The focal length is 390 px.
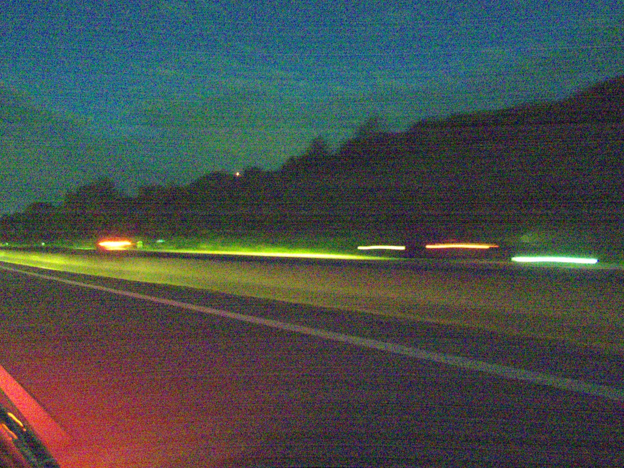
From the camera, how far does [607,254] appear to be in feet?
46.4

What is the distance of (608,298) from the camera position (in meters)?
4.92

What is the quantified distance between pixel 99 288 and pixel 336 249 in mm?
24226

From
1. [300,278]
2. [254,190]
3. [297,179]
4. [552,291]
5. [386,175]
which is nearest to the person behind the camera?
[552,291]

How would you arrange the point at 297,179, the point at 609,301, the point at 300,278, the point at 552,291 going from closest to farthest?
the point at 609,301 → the point at 552,291 → the point at 300,278 → the point at 297,179

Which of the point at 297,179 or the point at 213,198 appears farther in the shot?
the point at 213,198

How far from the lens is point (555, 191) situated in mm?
25655

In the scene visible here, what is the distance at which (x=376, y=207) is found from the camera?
1382 inches

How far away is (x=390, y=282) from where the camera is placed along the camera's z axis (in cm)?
710

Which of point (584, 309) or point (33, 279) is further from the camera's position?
point (33, 279)

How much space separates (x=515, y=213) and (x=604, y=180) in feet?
17.7

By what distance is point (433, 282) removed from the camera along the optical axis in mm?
6560

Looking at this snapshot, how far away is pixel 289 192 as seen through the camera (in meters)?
54.7

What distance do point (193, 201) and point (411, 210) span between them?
4627cm

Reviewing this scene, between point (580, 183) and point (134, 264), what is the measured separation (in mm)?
25750

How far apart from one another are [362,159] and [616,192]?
28927 millimetres

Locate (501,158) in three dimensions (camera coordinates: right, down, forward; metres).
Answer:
(17.99, -6.99, 36.30)

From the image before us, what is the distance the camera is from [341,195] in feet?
148

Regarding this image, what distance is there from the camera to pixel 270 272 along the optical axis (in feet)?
30.8

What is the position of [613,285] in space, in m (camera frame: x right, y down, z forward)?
(3.94, 0.65, 4.97)

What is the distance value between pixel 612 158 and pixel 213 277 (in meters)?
30.3

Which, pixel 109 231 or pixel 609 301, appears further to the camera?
pixel 109 231

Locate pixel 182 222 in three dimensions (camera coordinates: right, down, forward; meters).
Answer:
(-21.59, -1.89, 65.65)
